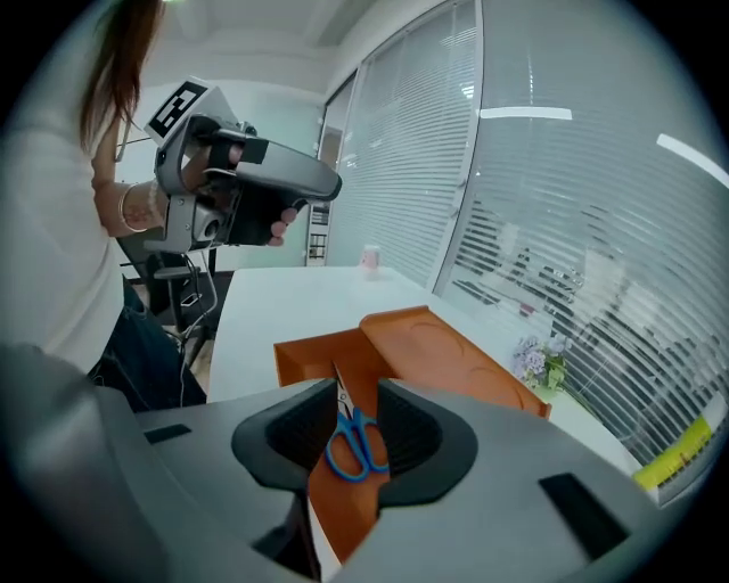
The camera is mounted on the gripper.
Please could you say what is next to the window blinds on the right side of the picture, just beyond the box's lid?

It is a bunch of pale purple flowers with green leaves.

I'm checking: point 342,204 further than 200 centimetres from the camera? (yes/no)

no

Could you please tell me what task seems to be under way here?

The gripper seems to be moving a pair of scissors into or out of an open box.

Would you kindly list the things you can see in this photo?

I can see a person holding a gripper device, a white table, an open orange-brown box, blue-handled scissors, flowers, a yellow object and windows with blinds.

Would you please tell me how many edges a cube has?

Twelve edges.

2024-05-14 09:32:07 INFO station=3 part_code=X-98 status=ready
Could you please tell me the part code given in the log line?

The part code is X-98.

